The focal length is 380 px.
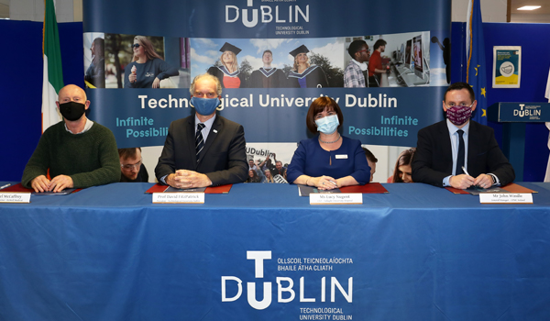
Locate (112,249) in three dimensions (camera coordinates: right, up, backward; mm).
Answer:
(-651, -354, -1512)

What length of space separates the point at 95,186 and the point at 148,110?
183 centimetres

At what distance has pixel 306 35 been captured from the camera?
3.60 m

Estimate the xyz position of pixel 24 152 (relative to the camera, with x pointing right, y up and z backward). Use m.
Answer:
(-2.70, 0.08, -4.07)

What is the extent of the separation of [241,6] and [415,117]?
6.34 ft

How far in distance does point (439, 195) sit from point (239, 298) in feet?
3.14

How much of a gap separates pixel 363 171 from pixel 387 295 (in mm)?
777

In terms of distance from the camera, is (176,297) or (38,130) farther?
(38,130)

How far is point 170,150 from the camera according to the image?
90.8 inches

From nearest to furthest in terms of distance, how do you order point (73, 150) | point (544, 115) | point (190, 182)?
point (190, 182)
point (73, 150)
point (544, 115)

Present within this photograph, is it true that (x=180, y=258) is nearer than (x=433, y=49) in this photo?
Yes

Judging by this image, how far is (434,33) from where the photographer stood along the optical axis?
3.36m

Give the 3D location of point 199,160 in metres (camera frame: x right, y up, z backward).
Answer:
(-0.46, 0.00, -2.29)

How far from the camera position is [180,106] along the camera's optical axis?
3.64m

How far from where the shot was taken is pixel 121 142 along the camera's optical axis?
3.53 m

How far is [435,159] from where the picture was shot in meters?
2.19

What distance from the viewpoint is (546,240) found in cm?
148

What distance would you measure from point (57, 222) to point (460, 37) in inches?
155

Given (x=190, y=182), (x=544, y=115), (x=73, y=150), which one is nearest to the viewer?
(x=190, y=182)

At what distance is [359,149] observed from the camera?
2262mm

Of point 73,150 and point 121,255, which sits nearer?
point 121,255

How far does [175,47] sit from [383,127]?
2.11m

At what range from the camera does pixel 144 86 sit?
11.6 ft
